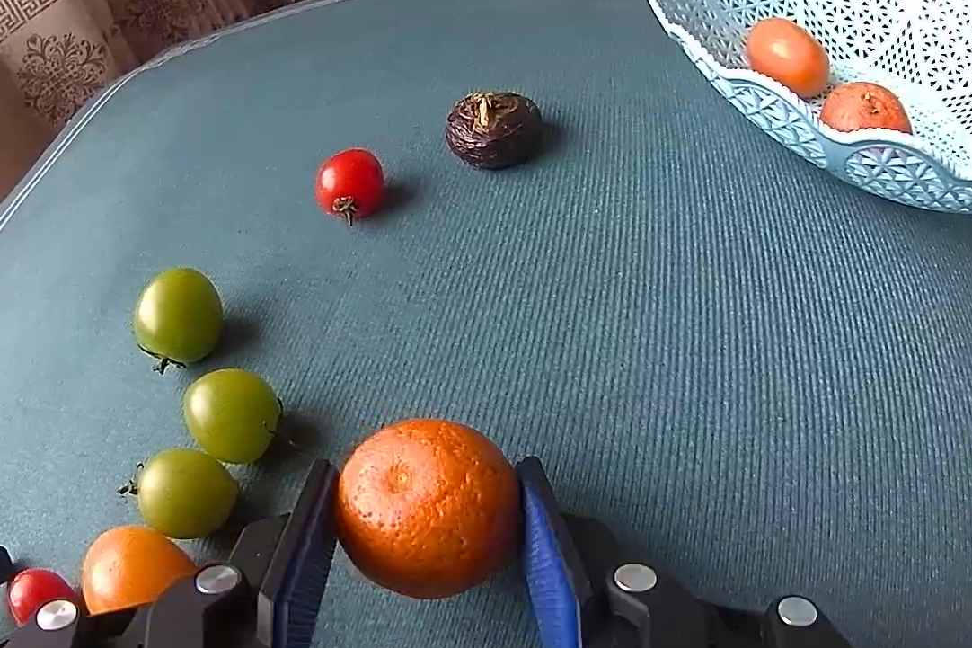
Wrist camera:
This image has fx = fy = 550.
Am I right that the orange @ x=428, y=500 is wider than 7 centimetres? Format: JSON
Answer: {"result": false}
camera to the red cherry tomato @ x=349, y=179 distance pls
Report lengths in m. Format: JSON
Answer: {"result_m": 0.211}
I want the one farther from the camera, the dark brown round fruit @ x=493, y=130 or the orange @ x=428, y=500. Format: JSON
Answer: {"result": "dark brown round fruit"}
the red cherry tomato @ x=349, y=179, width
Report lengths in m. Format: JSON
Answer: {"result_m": 0.029}
